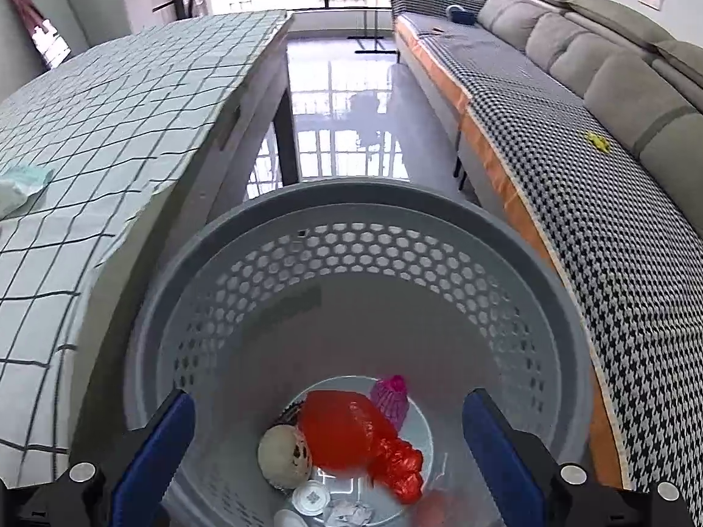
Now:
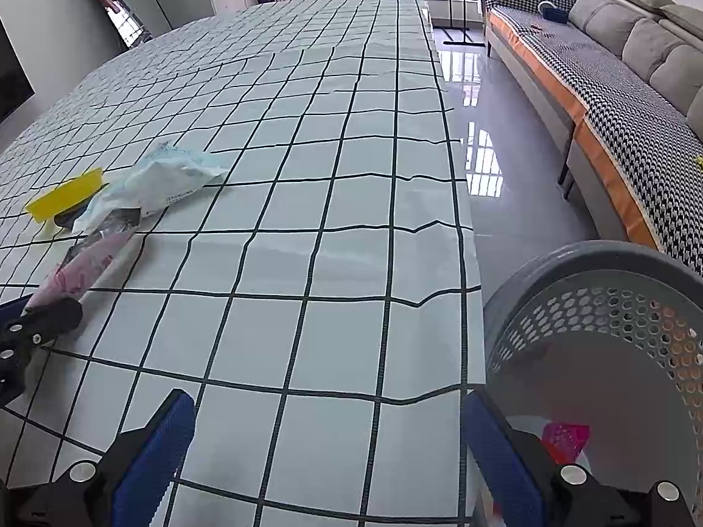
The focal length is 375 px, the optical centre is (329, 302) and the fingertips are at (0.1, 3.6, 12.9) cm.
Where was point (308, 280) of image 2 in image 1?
[68, 232]
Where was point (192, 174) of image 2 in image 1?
[17, 192]
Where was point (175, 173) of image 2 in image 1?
[8, 190]
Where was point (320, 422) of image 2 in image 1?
[43, 310]
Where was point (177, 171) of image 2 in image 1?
[10, 189]
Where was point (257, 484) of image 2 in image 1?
[6, 352]
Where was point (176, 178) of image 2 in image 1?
[9, 194]
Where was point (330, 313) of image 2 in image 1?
[69, 249]
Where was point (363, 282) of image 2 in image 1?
[94, 227]
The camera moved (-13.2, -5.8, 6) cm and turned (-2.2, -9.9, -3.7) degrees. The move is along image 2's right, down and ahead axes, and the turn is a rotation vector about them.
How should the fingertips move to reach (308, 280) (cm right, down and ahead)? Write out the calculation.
In image 1: (68, 232)
Lens distortion: too large to triangulate
Depth by eye ≈ 18.1 cm
Right of the camera = (x - centre x) * depth / focal length = (308 - 329) * 18.1 / 375 = -1.0 cm
Down from the camera = (y - centre y) * depth / focal length = (280 - 302) * 18.1 / 375 = -1.1 cm
Offset = (right, down, depth) - fingertips = (-1.0, -1.1, 18.1) - (0.1, 3.6, 12.9) = (-1.1, -4.7, 5.2) cm
Between the fingers? no
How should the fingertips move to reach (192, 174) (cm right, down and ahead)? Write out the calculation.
In image 1: (17, 192)
Lens distortion: too large to triangulate
Depth by eye ≈ 22.5 cm
Right of the camera ≈ -9.1 cm
Down from the camera ≈ -8.5 cm
Offset = (right, down, depth) - fingertips = (-9.1, -8.5, 22.5) - (0.1, 3.6, 12.9) = (-9.2, -12.1, 9.6) cm
Between the fingers? no
